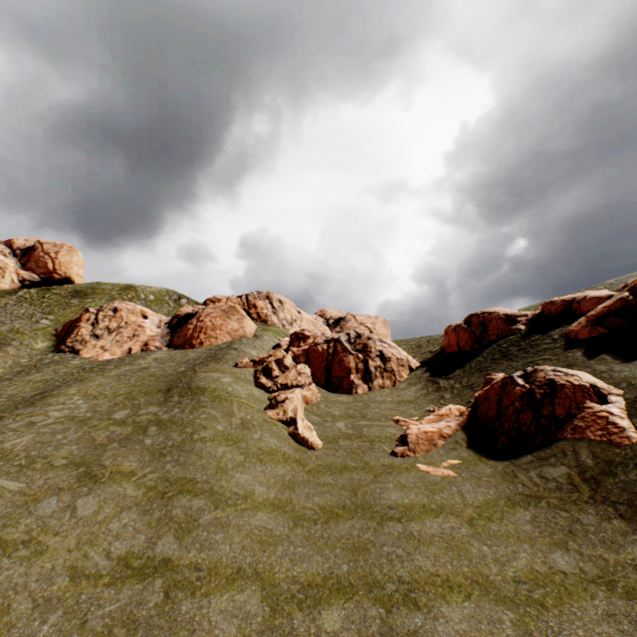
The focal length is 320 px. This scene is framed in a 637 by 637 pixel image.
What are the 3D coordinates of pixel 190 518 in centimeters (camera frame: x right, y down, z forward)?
(-462, 722, 1152)

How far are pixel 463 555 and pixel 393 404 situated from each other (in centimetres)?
1416

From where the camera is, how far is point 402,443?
54.4 feet

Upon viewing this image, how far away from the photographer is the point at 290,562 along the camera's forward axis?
9.81 metres

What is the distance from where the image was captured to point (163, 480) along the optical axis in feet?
43.7

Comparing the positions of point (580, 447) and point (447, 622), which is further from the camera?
point (580, 447)

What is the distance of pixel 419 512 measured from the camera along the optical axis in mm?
11539

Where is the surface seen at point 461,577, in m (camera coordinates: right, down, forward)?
(3.91, 7.10, 8.73)

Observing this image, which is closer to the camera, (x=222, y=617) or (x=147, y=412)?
(x=222, y=617)

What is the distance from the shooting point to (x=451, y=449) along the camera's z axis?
15.7 metres

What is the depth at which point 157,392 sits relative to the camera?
806 inches

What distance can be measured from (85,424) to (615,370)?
88.8ft

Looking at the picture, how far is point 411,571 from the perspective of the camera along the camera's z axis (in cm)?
906

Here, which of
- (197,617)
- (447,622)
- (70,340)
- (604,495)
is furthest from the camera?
(70,340)

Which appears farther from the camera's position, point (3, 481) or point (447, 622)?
point (3, 481)

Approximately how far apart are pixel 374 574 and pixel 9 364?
37222mm

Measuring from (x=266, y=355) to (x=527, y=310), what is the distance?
24.1 meters

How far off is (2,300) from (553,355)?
69.6m

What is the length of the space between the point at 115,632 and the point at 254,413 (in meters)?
11.2

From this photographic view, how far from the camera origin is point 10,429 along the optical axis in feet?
54.5

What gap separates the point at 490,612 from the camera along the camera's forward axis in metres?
7.71

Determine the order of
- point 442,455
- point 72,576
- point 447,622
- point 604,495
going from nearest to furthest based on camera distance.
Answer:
point 447,622
point 72,576
point 604,495
point 442,455

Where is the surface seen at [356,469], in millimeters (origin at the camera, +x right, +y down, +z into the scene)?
(1792, 7050, 14891)
